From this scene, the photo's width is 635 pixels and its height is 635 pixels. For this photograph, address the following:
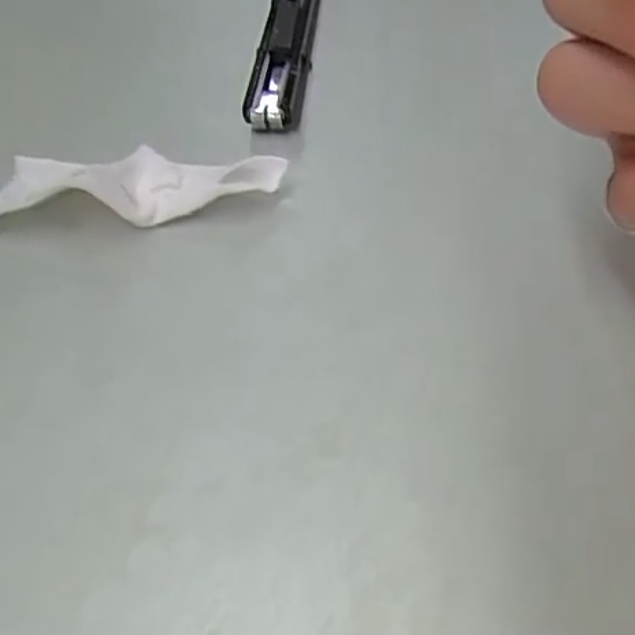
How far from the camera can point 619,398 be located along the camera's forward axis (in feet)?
0.583

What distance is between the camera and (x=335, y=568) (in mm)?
153

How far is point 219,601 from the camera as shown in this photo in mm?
152

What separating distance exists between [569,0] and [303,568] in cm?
12.8

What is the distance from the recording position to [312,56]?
27.6 cm

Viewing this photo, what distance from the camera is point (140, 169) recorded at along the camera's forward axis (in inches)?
8.96

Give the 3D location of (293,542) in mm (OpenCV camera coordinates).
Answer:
(-5, 46, 157)

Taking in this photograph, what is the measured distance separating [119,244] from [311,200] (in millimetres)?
55

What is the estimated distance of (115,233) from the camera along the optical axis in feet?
0.735

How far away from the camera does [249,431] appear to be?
0.174m

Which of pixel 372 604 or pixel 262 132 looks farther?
pixel 262 132

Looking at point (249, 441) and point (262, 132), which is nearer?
point (249, 441)

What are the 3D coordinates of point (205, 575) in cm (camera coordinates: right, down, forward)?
(-2.2, 5.2, 15.6)

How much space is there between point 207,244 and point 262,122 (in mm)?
50

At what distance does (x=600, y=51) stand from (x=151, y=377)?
0.124m

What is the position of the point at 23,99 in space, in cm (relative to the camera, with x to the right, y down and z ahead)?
(-10.6, -7.9, 29.8)

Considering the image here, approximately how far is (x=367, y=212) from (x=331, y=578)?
11.3cm

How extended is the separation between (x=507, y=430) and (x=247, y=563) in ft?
0.210

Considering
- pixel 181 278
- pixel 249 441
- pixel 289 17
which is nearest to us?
pixel 249 441

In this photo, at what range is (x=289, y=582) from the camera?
15.2cm

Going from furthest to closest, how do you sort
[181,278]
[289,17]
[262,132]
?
[289,17], [262,132], [181,278]

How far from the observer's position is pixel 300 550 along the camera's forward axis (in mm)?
156
